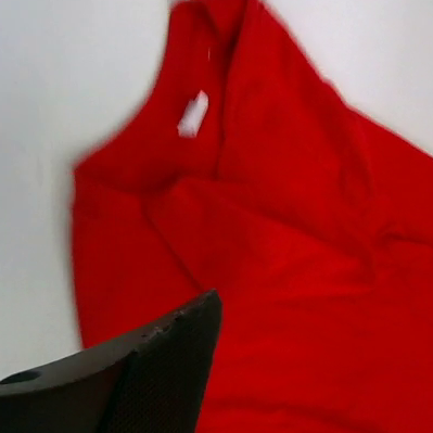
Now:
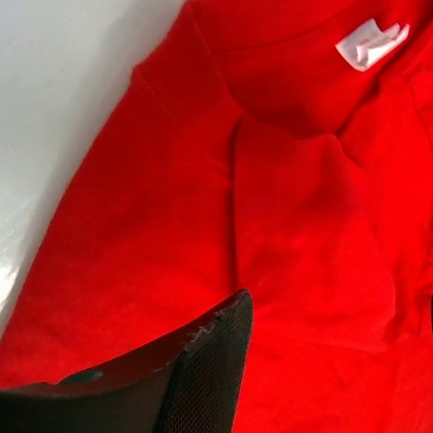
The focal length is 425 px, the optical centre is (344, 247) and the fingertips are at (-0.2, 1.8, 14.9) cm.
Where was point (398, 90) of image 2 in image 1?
[237, 127]
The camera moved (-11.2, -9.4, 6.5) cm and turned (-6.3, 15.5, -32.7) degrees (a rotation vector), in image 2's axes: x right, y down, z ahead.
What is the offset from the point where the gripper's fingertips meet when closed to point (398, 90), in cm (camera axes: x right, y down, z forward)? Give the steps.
Same point in image 1: (237, 127)
Lens distortion: small
With the camera's turn undone = (237, 127) rotated by (6.3, -15.5, 32.7) degrees = (213, -16)
Parallax in x = 213 - 398 = -185 px
Pixels from centre = 213 - 344 = -131 px
Depth = (focal length * move right - pixels from centre * move ahead) / parallax = (425 * (-11.2) - (-131) * 6.5) / (-185) = (-4760 - (-851.5)) / (-185) = -3908.5 / (-185) = 21.1 cm
Right of the camera = (x - centre x) * depth / focal length = (398 - 344) * 21.1 / 425 = 2.7 cm
Down from the camera = (y - centre y) * depth / focal length = (90 - 247) * 21.1 / 425 = -7.8 cm
From the fingertips = (right, down, depth) - fingertips = (2.7, -7.8, 21.1) - (-0.2, 1.8, 14.9) = (2.9, -9.6, 6.2) cm
Between the fingers? no
